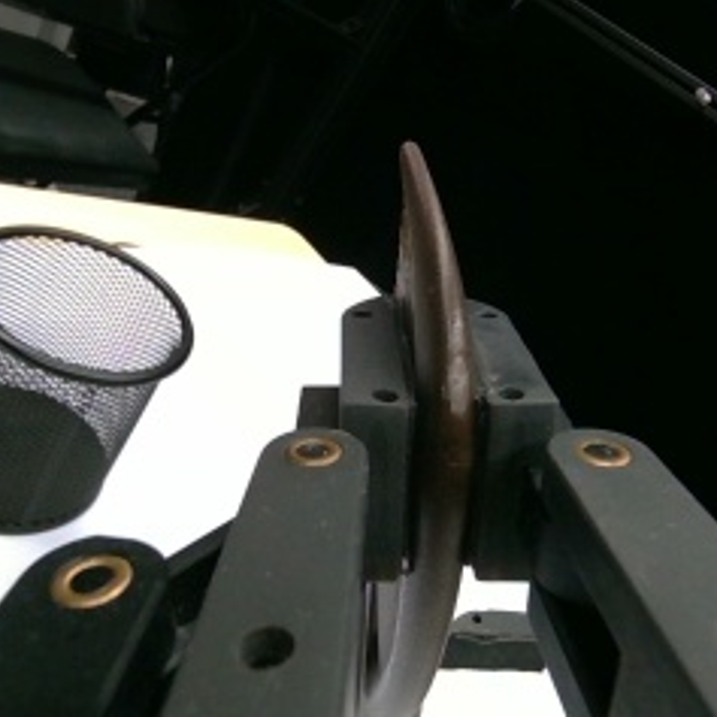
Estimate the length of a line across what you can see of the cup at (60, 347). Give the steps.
Actual size ≈ 12.7 cm
Endpoints: (7, 531), (91, 240)
Apparent size = √((91 − 7)² + (531 − 240)²) = 303 px
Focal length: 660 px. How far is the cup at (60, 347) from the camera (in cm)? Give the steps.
Distance = focal length × actual size ÷ apparent size = 660 × 12.7 ÷ 303 = 27.7 cm
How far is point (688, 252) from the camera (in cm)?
113.4
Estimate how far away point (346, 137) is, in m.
1.489
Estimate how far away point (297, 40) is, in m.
1.328
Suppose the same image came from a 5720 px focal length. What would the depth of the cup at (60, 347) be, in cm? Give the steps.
Distance = focal length × actual size ÷ apparent size = 5720 × 12.7 ÷ 303 = 239.7 cm
